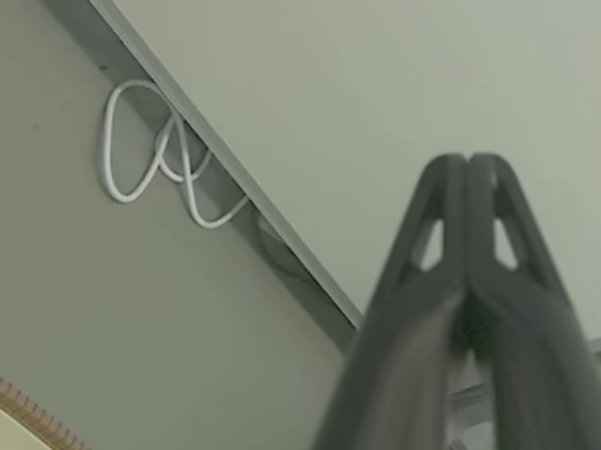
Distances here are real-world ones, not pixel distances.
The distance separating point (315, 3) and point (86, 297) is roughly three hundred forty-five millimetres.
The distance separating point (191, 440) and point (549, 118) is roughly four hundred eighty-two millimetres.
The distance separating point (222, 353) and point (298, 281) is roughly one hundred eighty-two millimetres.
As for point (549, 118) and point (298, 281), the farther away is point (298, 281).
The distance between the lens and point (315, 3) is six hundred eighty millimetres.
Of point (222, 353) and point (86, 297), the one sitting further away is point (222, 353).
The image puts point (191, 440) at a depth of seven hundred eighty-eight millimetres.
